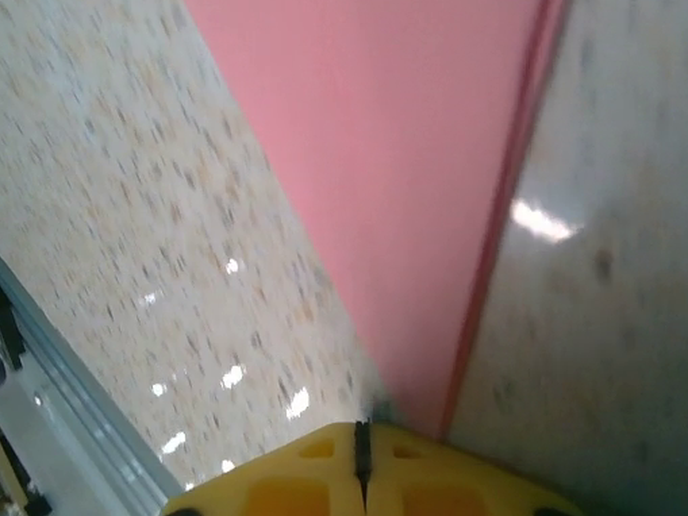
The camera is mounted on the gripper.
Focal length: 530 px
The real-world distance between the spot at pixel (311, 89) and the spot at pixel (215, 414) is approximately 104 mm.
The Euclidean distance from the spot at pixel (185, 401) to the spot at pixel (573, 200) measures 138 mm.
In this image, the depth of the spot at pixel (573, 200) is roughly 52 mm.
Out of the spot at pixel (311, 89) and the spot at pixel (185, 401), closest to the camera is the spot at pixel (311, 89).
